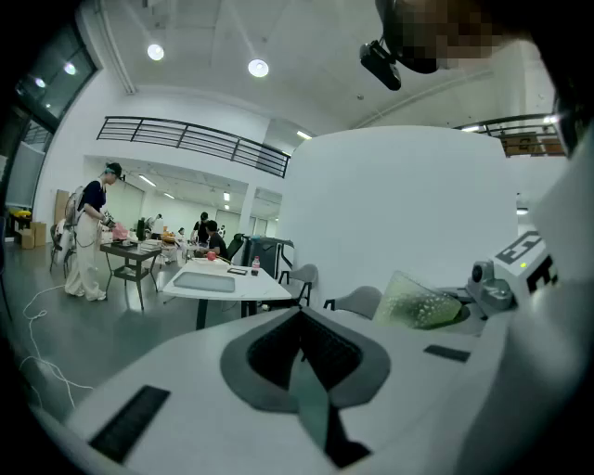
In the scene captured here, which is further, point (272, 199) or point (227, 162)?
point (272, 199)

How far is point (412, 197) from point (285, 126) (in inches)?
187.47

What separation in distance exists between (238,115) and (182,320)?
5.11 meters

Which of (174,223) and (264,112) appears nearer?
(264,112)

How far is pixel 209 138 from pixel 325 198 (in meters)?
3.56

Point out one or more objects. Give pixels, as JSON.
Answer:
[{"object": "cup", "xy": [422, 301]}]

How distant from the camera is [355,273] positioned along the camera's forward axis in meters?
1.43

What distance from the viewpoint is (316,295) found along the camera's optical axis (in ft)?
6.17

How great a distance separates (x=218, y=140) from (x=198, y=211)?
438.5 centimetres

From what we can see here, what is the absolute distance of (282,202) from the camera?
360.6 centimetres

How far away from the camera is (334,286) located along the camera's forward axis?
1642 mm

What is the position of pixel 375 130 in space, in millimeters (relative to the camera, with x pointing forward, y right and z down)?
(1395, 992, -1382)

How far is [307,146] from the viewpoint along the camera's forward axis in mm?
2990

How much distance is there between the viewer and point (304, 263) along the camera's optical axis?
2254 millimetres

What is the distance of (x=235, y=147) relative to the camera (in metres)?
3.24

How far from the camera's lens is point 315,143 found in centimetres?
268.8

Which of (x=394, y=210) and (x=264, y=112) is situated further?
(x=264, y=112)

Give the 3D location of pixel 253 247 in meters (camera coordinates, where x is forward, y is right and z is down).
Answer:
(2.077, -0.665, 0.136)
